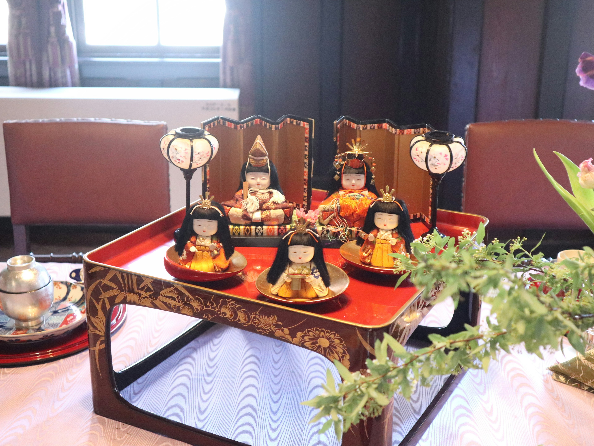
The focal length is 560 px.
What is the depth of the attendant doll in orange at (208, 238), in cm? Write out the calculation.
Edge pixels: (201, 195), (201, 271)
Physical span ≈ 12.1 cm
Span in pixels = 271 - 195 = 76 px
Distance = focal length × physical span / span in pixels = 560 × 12.1 / 76 = 89.2 cm
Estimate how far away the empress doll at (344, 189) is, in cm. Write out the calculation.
Edge pixels: (358, 138), (328, 225)
Physical span ≈ 18.7 cm
Span in pixels = √((358 - 328)² + (225 - 138)²) = 92 px
Distance = focal length × physical span / span in pixels = 560 × 18.7 / 92 = 113.8 cm
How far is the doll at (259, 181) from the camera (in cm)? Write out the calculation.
Edge pixels: (252, 144), (291, 222)
Physical span ≈ 17.5 cm
Span in pixels = √((291 - 252)² + (222 - 144)²) = 87 px
Distance = focal length × physical span / span in pixels = 560 × 17.5 / 87 = 112.6 cm
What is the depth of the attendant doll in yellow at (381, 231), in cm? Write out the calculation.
Edge pixels: (393, 188), (366, 264)
Physical span ≈ 13.3 cm
Span in pixels = √((393 - 366)² + (264 - 188)²) = 81 px
Distance = focal length × physical span / span in pixels = 560 × 13.3 / 81 = 92.0 cm
